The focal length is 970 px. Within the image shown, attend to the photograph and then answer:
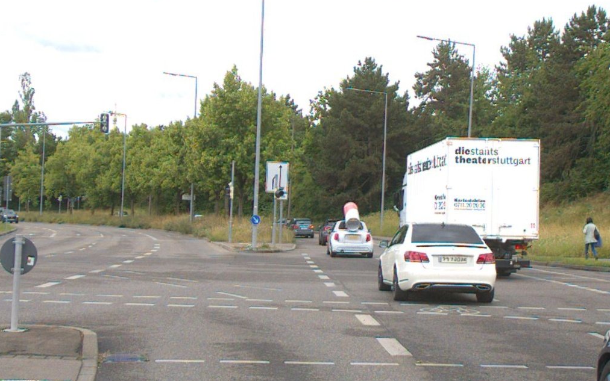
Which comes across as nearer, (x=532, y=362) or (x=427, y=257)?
(x=532, y=362)

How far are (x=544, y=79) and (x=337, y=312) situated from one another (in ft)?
215

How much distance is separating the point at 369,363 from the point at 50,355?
330 cm

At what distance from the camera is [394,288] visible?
20683 millimetres

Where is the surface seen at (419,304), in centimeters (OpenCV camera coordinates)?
(207, 196, 1749)

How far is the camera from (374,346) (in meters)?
11.4

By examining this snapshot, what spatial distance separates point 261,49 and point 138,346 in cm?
3275

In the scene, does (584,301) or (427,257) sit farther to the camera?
(584,301)

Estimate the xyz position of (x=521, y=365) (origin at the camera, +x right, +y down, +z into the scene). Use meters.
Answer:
(2.26, 1.74, 10.09)

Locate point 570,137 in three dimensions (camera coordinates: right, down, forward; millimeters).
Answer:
(19914, -3762, 73081)

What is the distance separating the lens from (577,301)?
1890 cm

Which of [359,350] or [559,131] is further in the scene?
[559,131]

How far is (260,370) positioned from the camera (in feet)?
31.0

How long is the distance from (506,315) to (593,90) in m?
49.0

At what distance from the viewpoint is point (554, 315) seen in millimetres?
15628

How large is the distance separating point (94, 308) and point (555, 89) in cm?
6033

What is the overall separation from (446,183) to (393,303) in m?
9.56

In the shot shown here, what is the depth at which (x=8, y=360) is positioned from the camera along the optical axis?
9.63m

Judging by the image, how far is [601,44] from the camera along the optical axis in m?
59.7

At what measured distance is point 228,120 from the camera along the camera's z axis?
6248 cm

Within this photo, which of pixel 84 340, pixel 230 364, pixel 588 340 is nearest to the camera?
pixel 230 364

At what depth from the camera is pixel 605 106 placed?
221 ft

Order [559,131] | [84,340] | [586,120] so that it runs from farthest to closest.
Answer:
1. [559,131]
2. [586,120]
3. [84,340]
